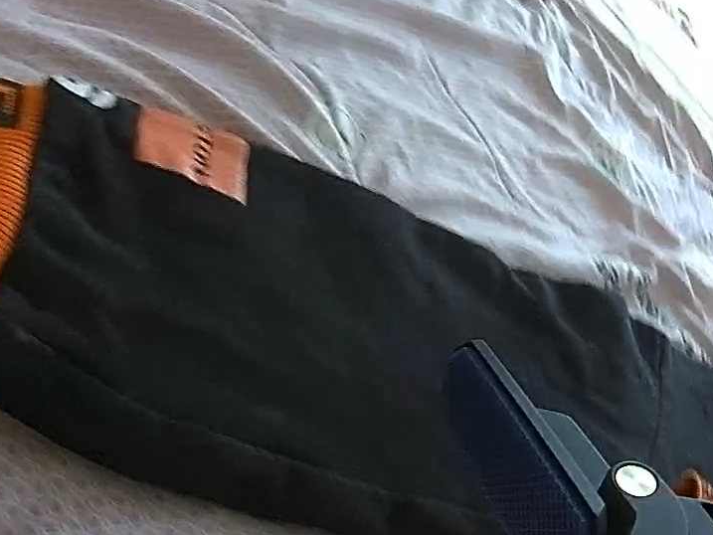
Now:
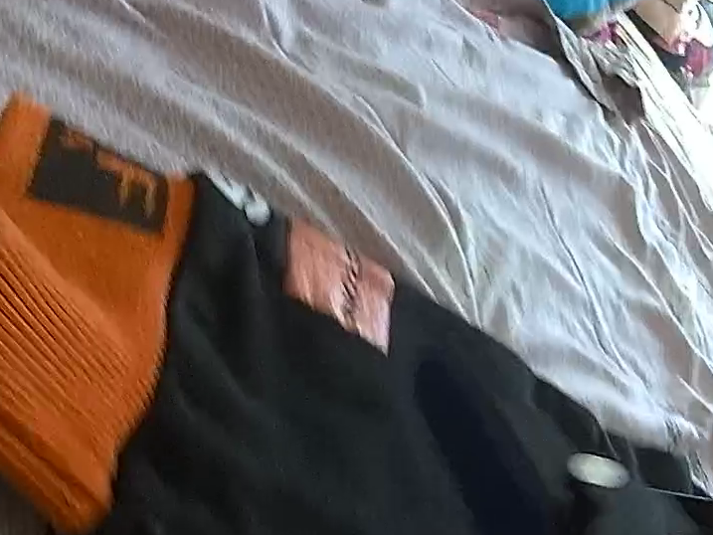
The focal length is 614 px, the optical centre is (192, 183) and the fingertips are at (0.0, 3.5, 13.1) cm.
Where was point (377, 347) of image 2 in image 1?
[233, 197]
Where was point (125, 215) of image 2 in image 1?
out of view
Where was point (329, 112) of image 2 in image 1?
[184, 21]
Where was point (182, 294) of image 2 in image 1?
[40, 168]
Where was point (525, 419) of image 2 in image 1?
[402, 250]
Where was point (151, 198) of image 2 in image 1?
[9, 103]
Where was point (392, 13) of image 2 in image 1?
out of view
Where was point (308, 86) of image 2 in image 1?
[161, 3]
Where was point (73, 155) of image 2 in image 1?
out of view
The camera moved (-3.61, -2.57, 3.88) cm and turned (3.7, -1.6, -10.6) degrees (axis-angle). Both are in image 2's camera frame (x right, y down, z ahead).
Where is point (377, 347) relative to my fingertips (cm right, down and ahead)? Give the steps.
Match in image 1: (233, 197)
Lens distortion: too large to triangulate
Depth by eye ≈ 16.5 cm
Right of the camera ≈ 5.3 cm
Down from the camera ≈ 4.7 cm
Offset = (right, down, depth) − fingertips = (5.3, 4.7, 16.5) − (0.0, 3.5, 13.1) = (5.3, 1.2, 3.4) cm
Between the fingers? no
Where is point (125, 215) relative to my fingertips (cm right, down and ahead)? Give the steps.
Match in image 1: out of view, so can't triangulate
Depth by eye ≈ 13.6 cm
Right of the camera = (x − centre x) × depth ÷ focal length = (125 − 192) × 13.6 ÷ 614 = -1.5 cm
Down from the camera = (y − centre y) × depth ÷ focal length = (215 − 183) × 13.6 ÷ 614 = 0.7 cm
Offset = (right, down, depth) − fingertips = (-1.5, 0.7, 13.6) − (0.0, 3.5, 13.1) = (-1.5, -2.8, 0.5) cm
Between the fingers? no
